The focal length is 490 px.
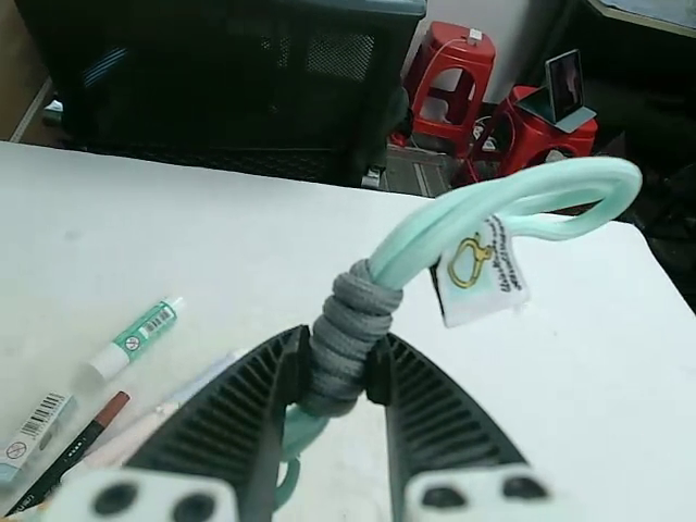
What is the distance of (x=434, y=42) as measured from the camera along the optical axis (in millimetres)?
1794

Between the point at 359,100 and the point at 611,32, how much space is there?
140.2cm

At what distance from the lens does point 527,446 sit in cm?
37.3

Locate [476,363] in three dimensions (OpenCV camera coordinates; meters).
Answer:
(0.100, 0.087, 0.416)

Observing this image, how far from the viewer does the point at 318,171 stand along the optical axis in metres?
0.721

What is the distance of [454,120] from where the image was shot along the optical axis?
2.023 m

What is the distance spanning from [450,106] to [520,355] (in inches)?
69.94

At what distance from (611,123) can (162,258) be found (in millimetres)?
1729

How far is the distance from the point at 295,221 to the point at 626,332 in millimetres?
343

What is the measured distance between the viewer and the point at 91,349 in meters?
0.356

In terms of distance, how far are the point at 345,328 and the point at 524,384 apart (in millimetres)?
326

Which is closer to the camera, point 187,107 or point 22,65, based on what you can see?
point 187,107

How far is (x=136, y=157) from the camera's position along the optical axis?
63.0 cm

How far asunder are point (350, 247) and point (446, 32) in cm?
163.1

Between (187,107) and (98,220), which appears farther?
(187,107)

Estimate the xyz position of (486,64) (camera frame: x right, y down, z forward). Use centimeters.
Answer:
(46.7, -71.8, 179.7)

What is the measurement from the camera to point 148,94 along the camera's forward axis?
579 mm

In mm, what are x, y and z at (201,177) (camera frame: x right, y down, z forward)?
(-162, -86, 508)

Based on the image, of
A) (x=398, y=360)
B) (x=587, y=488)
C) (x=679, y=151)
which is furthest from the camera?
(x=679, y=151)

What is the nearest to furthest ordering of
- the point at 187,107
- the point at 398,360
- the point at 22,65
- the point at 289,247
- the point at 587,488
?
1. the point at 398,360
2. the point at 587,488
3. the point at 289,247
4. the point at 187,107
5. the point at 22,65

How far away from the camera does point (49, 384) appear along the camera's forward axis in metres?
0.332

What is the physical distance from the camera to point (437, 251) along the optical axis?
128mm

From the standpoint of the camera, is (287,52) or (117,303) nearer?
(117,303)
